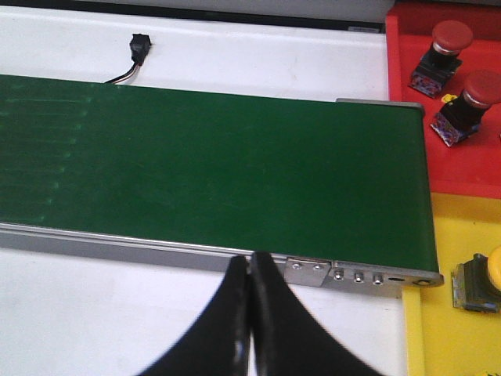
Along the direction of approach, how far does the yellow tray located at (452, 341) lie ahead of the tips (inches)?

6.2

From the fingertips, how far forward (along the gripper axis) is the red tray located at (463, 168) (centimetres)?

27.7

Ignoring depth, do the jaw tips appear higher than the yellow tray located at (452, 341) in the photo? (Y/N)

Y

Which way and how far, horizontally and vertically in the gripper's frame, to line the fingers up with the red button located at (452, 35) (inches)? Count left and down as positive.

-7.6, -2.7

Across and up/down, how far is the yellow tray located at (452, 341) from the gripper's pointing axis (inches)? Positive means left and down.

-6.5, 6.6

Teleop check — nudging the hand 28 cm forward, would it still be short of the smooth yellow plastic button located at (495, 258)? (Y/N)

N

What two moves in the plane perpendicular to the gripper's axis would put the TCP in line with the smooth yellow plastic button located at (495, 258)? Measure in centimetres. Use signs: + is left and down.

-17.2, 8.0

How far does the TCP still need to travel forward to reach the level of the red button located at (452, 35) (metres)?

0.307

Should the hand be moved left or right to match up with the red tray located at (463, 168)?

right

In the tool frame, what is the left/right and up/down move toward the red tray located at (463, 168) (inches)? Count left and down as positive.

-8.4, 2.3

